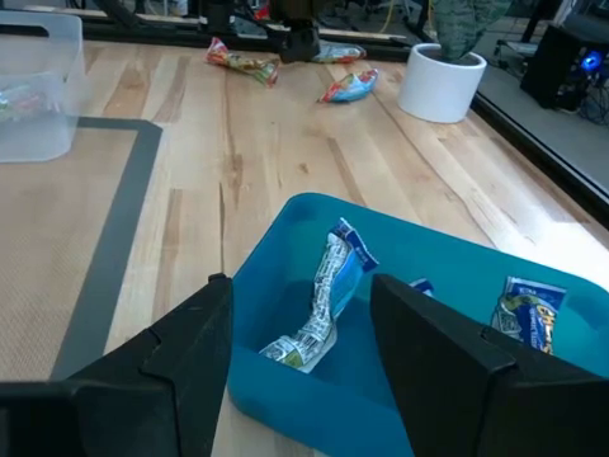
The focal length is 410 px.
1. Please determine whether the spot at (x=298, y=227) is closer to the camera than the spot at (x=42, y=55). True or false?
True.
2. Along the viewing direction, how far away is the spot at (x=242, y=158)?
41 centimeters.
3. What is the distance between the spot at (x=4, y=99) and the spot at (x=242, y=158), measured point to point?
21 centimeters.
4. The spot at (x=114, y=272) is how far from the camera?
27 centimeters.
